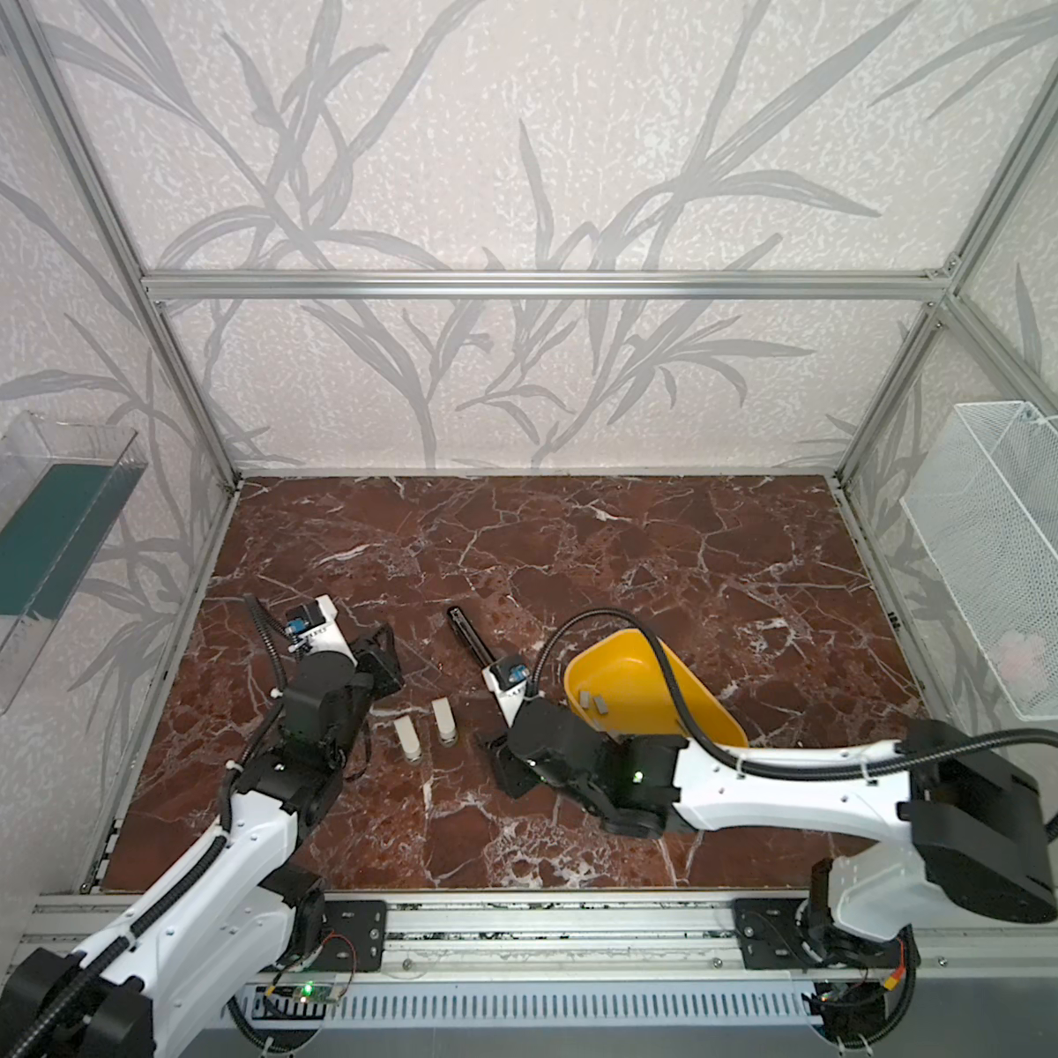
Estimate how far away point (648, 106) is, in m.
0.806
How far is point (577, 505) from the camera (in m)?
1.194
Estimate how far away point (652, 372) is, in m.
1.123
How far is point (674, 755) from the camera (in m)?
0.575
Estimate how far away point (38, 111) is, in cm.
76.4
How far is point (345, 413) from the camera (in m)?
1.172
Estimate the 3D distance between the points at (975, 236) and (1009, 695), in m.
0.623
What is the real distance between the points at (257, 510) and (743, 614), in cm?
86.7
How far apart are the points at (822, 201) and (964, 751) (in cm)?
77.1
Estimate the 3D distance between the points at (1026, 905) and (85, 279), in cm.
117.2
